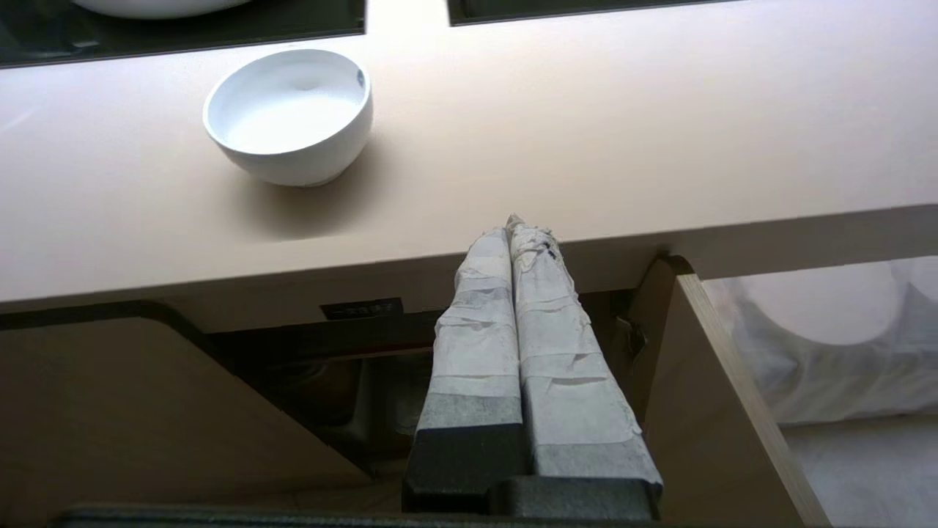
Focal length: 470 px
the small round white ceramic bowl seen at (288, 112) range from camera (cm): 37.4
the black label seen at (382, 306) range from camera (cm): 38.9
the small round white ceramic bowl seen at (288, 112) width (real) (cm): 11.5
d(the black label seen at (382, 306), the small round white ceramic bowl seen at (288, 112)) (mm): 173
